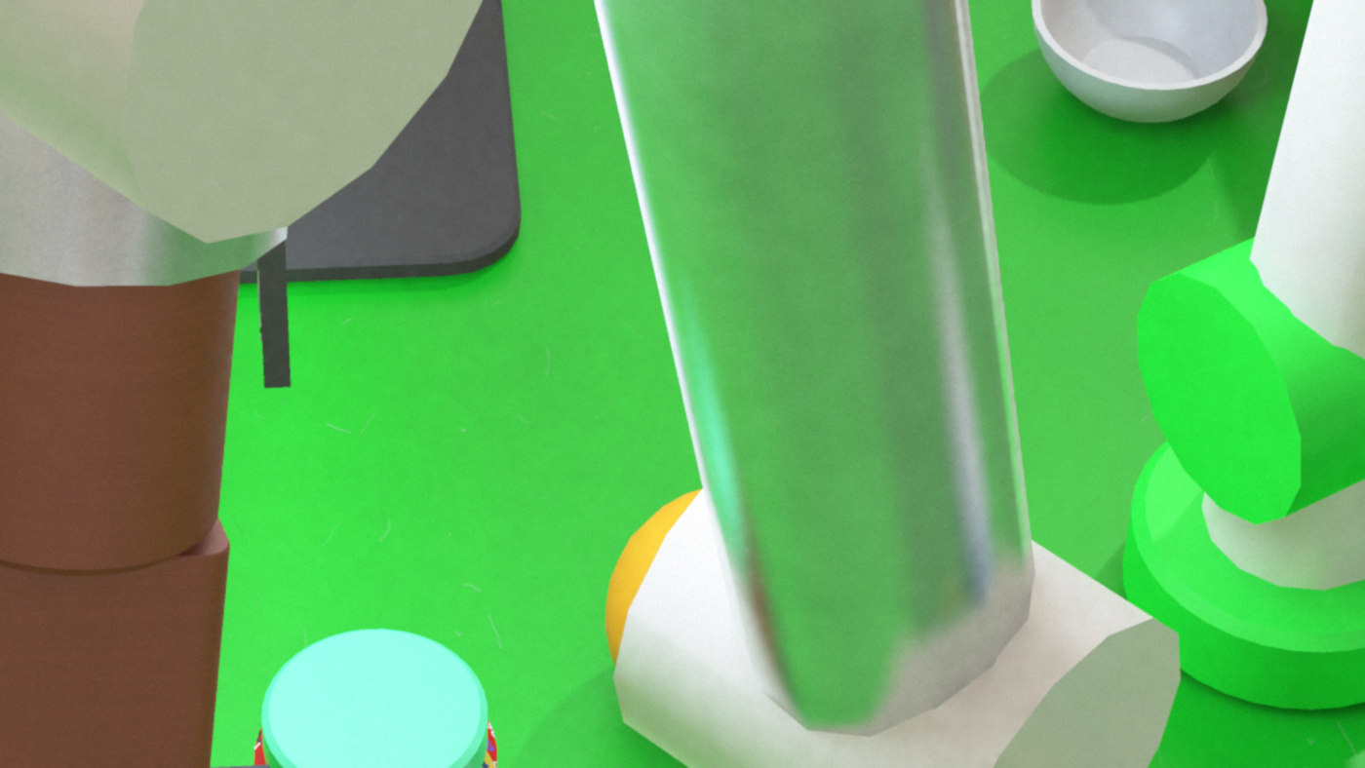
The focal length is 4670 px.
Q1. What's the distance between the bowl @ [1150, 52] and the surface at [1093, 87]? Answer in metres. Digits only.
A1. 0.06

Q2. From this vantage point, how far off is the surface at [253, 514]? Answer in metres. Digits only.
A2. 1.50

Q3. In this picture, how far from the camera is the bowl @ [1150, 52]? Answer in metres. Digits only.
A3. 1.67

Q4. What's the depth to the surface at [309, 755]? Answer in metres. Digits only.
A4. 1.29

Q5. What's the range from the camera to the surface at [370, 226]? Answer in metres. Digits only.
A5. 1.59

